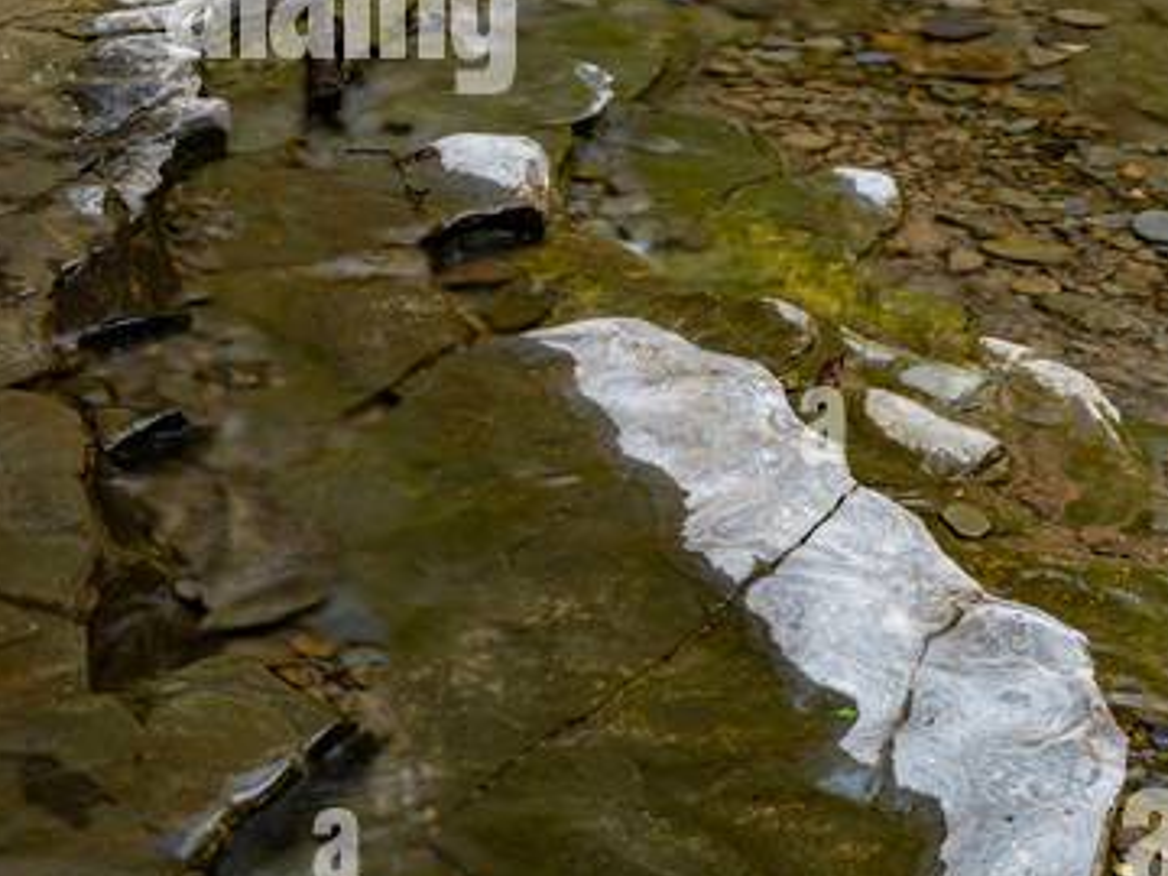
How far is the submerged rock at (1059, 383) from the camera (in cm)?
329.7
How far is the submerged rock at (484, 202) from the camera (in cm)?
381.1
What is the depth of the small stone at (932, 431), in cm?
317.4
